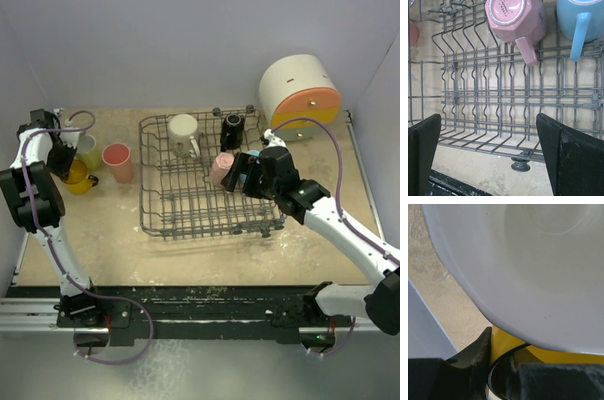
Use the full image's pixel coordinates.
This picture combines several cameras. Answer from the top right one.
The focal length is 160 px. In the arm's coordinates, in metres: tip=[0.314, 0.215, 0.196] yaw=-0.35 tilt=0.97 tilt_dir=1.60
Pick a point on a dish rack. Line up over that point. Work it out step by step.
Dish rack: at (478, 102)
Where the gripper would land: (533, 106)
Error right in the image ≈ -0.123 m
Error up in the image ≈ 0.006 m
Image right, in the arm's axes = (cos(yaw), sin(yaw)) = (cos(-0.35), sin(-0.35)) = (0.939, -0.343)
Image up, in the arm's axes = (-sin(yaw), cos(yaw)) = (0.343, 0.939)
Move = error right × image right + error up × image up = -0.123 × (0.939, -0.343) + 0.006 × (0.343, 0.939) = (-0.113, 0.048) m
New position = tip + move = (0.314, 0.215) + (-0.113, 0.048) = (0.201, 0.263) m
Length of the move = √((-0.113)² + 0.048²) = 0.123 m
Lined up before moving (within 0.02 m)? 0.123 ≥ 0.02, so no
